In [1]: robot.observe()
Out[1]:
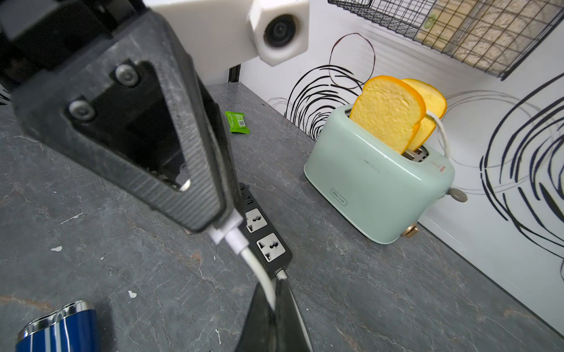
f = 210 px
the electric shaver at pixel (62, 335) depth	0.183 m
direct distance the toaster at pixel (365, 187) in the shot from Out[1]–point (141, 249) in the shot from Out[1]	0.362 m
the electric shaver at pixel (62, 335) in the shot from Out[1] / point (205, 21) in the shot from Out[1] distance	0.282 m
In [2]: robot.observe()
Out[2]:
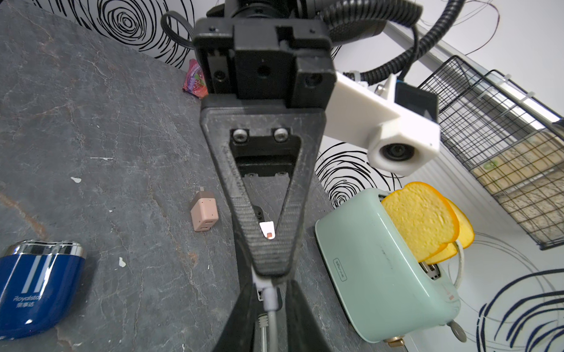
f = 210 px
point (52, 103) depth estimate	0.279 m
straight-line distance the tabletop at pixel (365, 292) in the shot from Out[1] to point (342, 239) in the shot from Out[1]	0.088 m
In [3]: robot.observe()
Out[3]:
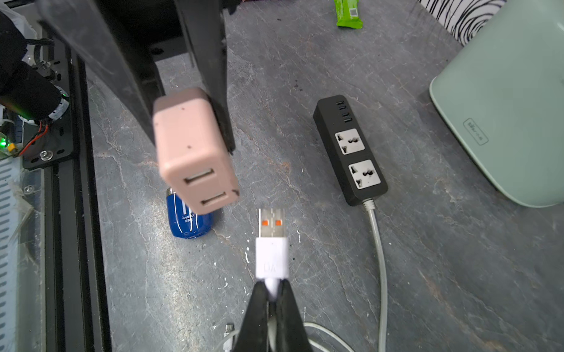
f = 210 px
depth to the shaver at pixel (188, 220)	0.249 m
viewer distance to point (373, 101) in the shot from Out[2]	0.120 m
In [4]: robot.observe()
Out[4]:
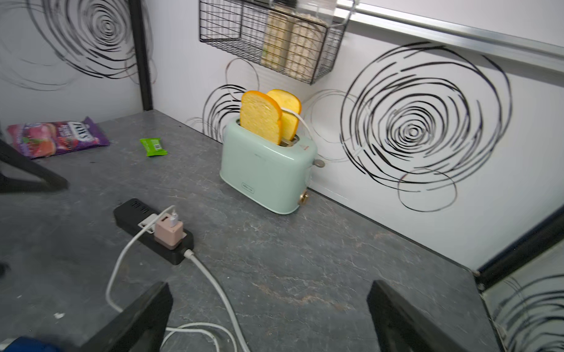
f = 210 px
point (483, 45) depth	0.373 m
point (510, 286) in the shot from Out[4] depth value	0.502 m
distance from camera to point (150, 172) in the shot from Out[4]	0.514 m
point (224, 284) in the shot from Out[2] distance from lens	0.292 m
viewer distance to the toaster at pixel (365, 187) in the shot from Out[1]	0.366 m
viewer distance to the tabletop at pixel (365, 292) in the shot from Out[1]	0.340 m
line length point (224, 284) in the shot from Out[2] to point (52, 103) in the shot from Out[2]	0.347 m
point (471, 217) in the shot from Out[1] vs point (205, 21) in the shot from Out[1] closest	point (205, 21) in the shot from Out[1]
